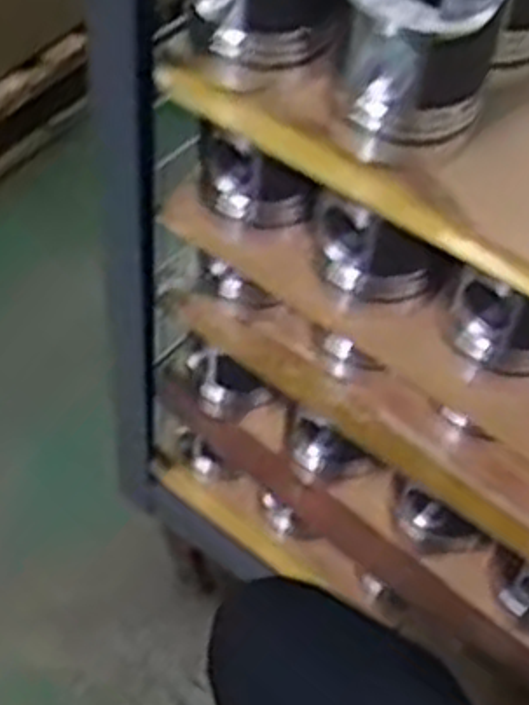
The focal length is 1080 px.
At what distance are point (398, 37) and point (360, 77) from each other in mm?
51

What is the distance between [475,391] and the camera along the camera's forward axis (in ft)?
2.45

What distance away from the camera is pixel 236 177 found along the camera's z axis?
0.79 m

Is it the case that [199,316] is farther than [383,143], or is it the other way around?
[199,316]

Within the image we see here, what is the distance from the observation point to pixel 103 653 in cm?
116.6

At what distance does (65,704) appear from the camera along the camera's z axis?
3.691ft

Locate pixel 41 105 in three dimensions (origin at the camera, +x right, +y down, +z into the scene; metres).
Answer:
(-0.326, -0.354, 1.635)

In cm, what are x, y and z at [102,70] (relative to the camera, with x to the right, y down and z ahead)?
(-10.8, -18.4, 74.7)

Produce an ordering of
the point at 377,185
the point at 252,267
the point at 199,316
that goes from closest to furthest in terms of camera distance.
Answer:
the point at 377,185 < the point at 252,267 < the point at 199,316

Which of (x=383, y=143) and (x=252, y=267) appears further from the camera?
(x=252, y=267)

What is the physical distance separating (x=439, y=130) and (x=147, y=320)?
1.048 feet

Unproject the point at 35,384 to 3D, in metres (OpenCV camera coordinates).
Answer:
(-0.330, 0.048, 1.561)

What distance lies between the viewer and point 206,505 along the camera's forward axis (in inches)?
43.34

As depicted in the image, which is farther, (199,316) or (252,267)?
(199,316)

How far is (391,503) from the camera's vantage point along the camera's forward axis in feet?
3.08

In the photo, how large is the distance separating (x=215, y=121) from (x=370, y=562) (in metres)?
0.42

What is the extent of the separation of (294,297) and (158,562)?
1.684 feet

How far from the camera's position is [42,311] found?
158.7 cm

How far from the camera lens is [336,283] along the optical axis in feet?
2.52

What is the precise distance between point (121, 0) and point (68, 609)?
2.351 ft

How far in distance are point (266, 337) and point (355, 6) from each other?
325 millimetres

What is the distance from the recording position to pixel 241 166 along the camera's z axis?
78.0 cm

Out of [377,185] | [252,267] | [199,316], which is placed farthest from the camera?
[199,316]
